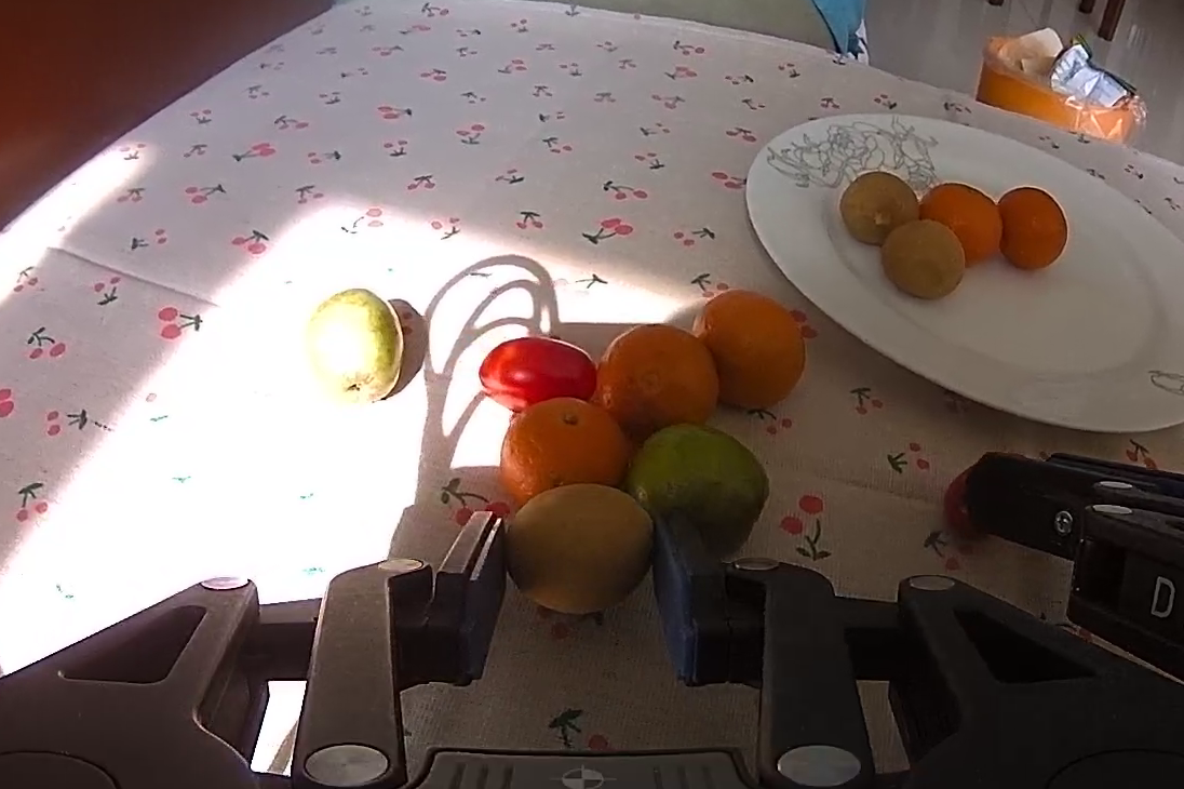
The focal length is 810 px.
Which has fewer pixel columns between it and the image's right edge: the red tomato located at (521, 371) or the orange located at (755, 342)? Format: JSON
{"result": "the orange"}
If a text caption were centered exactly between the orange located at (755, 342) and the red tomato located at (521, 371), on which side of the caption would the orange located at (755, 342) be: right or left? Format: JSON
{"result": "right"}
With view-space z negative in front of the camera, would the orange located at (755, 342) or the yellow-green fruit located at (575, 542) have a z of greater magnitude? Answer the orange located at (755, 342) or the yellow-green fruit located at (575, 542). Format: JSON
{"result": "the orange"}
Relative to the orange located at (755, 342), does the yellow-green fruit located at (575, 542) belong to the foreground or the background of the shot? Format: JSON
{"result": "the foreground"}
